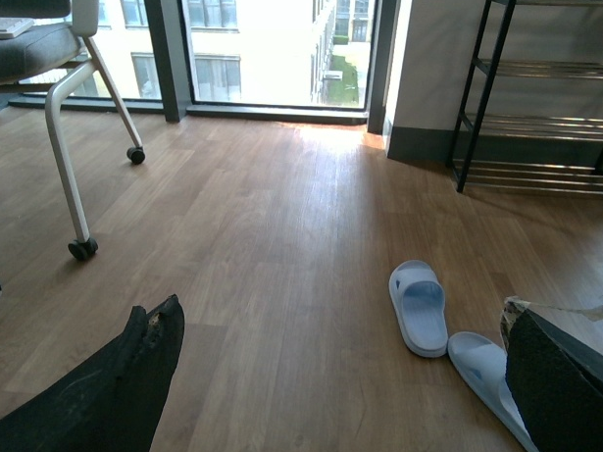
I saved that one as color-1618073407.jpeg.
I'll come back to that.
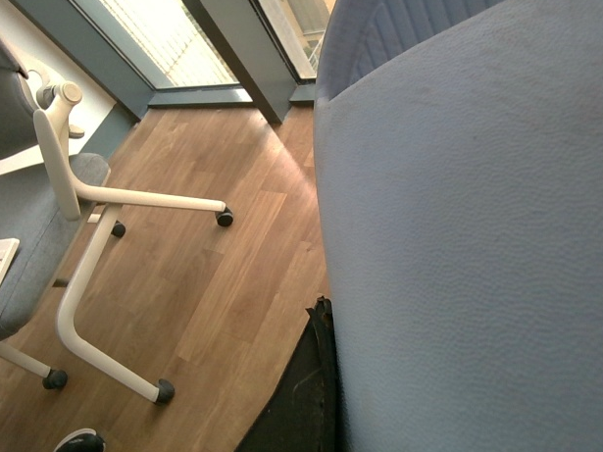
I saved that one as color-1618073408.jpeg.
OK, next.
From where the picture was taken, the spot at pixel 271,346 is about 84 cm away.
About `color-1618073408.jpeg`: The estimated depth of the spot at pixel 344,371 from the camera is 7 cm.
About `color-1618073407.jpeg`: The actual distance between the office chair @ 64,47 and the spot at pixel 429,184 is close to 102 cm.
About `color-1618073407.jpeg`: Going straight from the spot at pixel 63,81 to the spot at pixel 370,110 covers 106 cm.
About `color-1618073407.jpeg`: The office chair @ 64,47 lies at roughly 85 cm from the camera.
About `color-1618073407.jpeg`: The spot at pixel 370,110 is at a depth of 154 cm.
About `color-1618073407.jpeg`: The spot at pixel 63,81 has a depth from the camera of 84 cm.
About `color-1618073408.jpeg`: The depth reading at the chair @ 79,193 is 74 cm.
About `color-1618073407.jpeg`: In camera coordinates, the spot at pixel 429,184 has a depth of 121 cm.
